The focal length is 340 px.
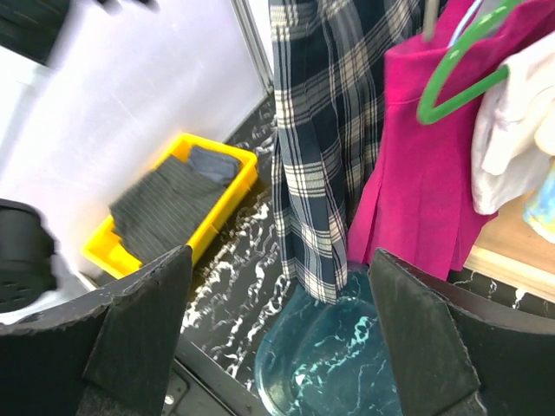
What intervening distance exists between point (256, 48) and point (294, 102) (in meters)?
0.684

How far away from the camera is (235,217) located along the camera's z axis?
755mm

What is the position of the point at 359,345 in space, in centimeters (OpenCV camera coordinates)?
(12.7, 21.6, 54.6)

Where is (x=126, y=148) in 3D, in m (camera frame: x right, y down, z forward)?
(-0.350, -0.143, 0.765)

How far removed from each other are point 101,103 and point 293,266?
0.521 meters

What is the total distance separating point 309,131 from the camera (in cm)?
36.3

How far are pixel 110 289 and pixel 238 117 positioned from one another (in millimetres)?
956

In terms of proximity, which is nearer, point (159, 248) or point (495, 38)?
point (495, 38)

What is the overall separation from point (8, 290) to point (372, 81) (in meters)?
0.457

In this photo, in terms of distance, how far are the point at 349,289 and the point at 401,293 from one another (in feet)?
1.633

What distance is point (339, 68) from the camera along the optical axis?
0.380 meters

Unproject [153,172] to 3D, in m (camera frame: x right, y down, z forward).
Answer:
(-0.300, -0.092, 0.800)

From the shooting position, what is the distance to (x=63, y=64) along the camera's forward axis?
1.997 feet

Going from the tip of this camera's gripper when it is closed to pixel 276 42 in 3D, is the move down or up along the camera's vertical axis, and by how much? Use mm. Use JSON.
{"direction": "up", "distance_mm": 172}

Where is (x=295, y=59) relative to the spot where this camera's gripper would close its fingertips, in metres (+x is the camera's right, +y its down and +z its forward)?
(0.015, -0.162, 0.167)

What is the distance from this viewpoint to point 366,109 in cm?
46.2

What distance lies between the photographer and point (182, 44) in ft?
2.546

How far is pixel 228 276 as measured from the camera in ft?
2.221

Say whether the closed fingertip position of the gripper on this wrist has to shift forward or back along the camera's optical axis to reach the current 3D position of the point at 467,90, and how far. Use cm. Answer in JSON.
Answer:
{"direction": "forward", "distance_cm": 11.7}

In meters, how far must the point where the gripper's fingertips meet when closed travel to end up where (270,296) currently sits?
0.501

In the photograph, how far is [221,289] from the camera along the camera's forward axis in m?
0.665

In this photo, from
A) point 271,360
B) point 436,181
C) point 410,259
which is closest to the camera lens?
point 436,181

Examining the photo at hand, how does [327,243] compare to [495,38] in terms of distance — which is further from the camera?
[327,243]

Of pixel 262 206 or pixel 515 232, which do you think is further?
pixel 262 206

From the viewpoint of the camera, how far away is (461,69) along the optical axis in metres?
0.260

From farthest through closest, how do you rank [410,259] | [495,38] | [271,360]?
[271,360] → [410,259] → [495,38]

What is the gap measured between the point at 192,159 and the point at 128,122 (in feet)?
0.547
